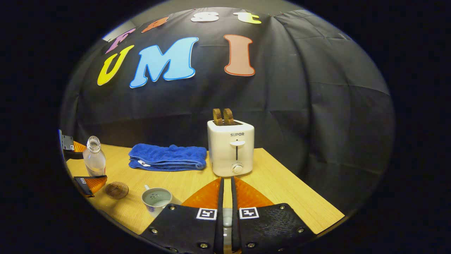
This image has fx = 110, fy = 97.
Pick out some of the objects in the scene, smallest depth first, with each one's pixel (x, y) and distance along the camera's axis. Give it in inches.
1. white toaster: [231, 147], 11.4 in
2. blue towel: [173, 158], 14.5 in
3. colorful letter cutout: [178, 56], 15.9 in
4. colorful letter cutout: [239, 64], 18.9 in

